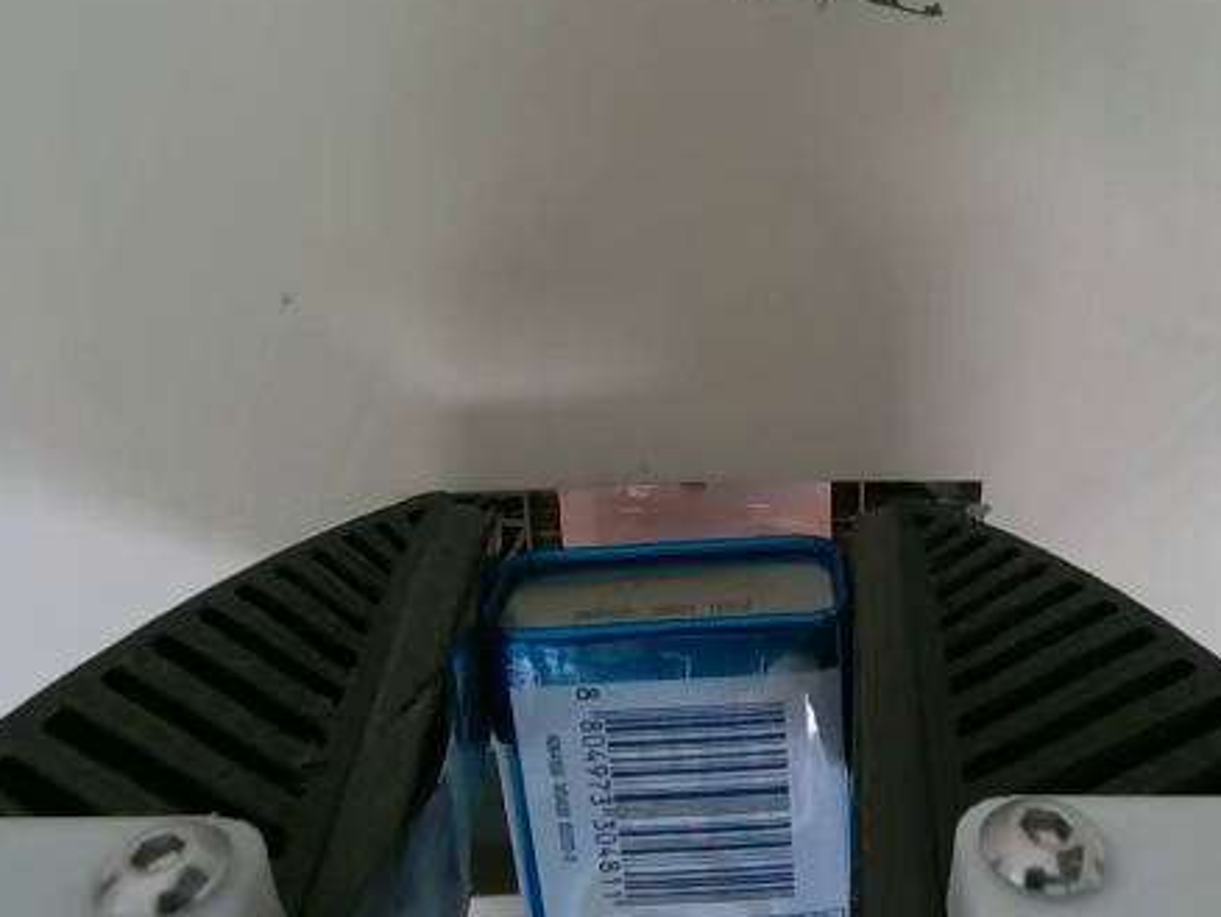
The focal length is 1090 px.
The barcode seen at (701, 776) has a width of 1.8 cm.
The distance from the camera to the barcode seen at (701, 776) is 11.3 cm.
